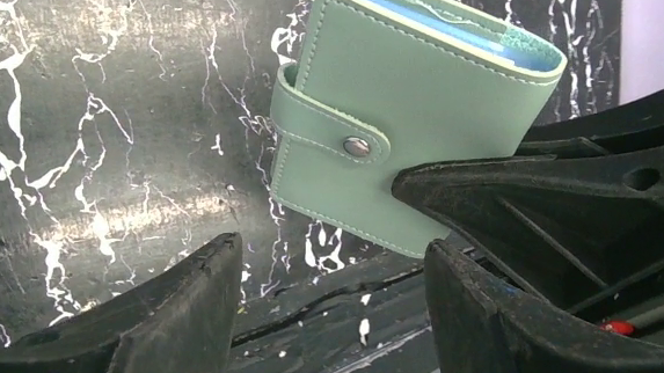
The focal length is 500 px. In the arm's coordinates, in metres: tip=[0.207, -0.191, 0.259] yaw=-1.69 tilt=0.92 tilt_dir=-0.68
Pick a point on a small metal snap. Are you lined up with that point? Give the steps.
Small metal snap: at (356, 146)
Spot straight below the gripper: (132, 174)
Error right in the image ≈ 0.025 m
Error up in the image ≈ 0.029 m
Image right, in the arm's axes = (cos(yaw), sin(yaw)) = (cos(-1.69), sin(-1.69)) = (-0.119, -0.993)
Image up, in the arm's axes = (-sin(yaw), cos(yaw)) = (0.993, -0.119)
Move = error right * image right + error up * image up = 0.025 * (-0.119, -0.993) + 0.029 * (0.993, -0.119) = (0.026, -0.028) m
New position = tip + move = (0.207, -0.191) + (0.026, -0.028) = (0.233, -0.219) m
Length of the move = sqrt(0.026^2 + (-0.028)^2) = 0.038 m
Lined up (within 0.02 m)? 0.038 >= 0.02, so no
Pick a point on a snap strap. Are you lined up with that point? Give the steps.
Snap strap: at (312, 123)
Spot straight below the gripper: (132, 174)
Error right in the image ≈ 0.012 m
Error up in the image ≈ 0.037 m
Image right, in the arm's axes = (cos(yaw), sin(yaw)) = (cos(-1.69), sin(-1.69)) = (-0.119, -0.993)
Image up, in the arm's axes = (-sin(yaw), cos(yaw)) = (0.993, -0.119)
Move = error right * image right + error up * image up = 0.012 * (-0.119, -0.993) + 0.037 * (0.993, -0.119) = (0.035, -0.016) m
New position = tip + move = (0.207, -0.191) + (0.035, -0.016) = (0.242, -0.207) m
Length of the move = sqrt(0.035^2 + (-0.016)^2) = 0.038 m
Lined up (within 0.02 m)? 0.038 >= 0.02, so no
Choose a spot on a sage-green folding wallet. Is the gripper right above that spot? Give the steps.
Sage-green folding wallet: at (400, 97)
Spot straight below the gripper: (132, 174)
Error right in the image ≈ 0.027 m
Error up in the image ≈ 0.046 m
Image right, in the arm's axes = (cos(yaw), sin(yaw)) = (cos(-1.69), sin(-1.69)) = (-0.119, -0.993)
Image up, in the arm's axes = (-sin(yaw), cos(yaw)) = (0.993, -0.119)
Move = error right * image right + error up * image up = 0.027 * (-0.119, -0.993) + 0.046 * (0.993, -0.119) = (0.042, -0.032) m
New position = tip + move = (0.207, -0.191) + (0.042, -0.032) = (0.249, -0.223) m
Length of the move = sqrt(0.042^2 + (-0.032)^2) = 0.053 m
Lined up (within 0.02 m)? 0.053 >= 0.02, so no
